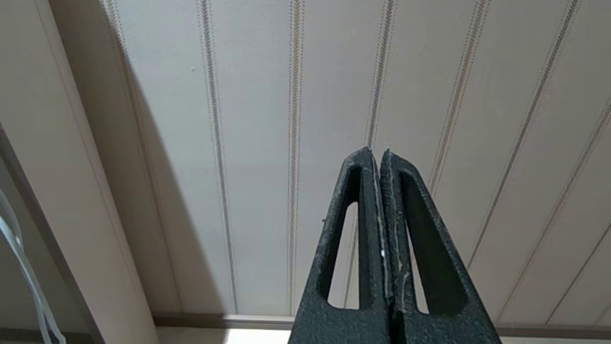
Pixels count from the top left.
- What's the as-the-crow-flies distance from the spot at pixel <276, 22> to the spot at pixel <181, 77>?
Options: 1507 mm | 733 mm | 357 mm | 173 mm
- 173 mm
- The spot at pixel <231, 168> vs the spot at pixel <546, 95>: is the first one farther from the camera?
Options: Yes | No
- Yes
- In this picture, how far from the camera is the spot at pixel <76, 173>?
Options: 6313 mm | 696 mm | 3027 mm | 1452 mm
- 696 mm
